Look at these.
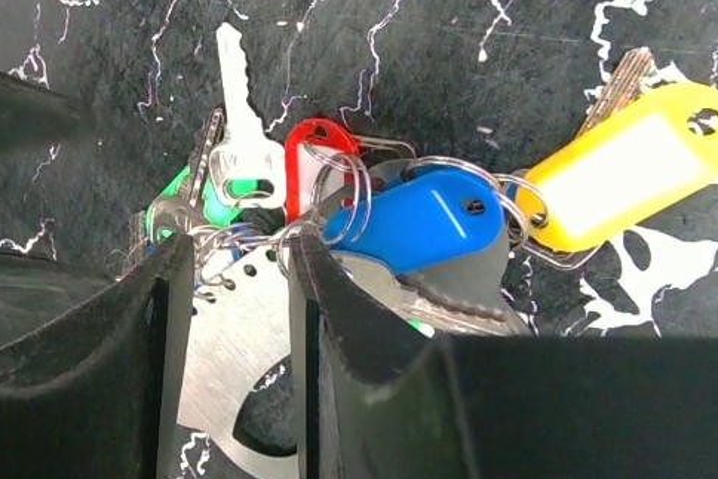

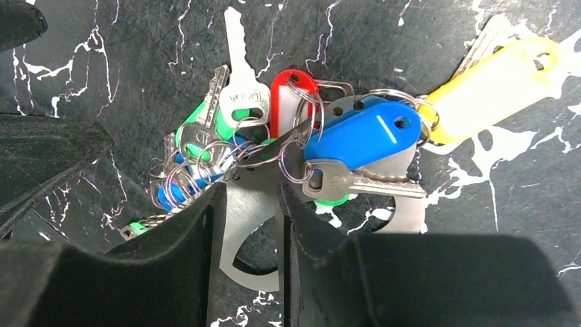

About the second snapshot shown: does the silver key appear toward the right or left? left
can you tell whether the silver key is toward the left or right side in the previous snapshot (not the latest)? left
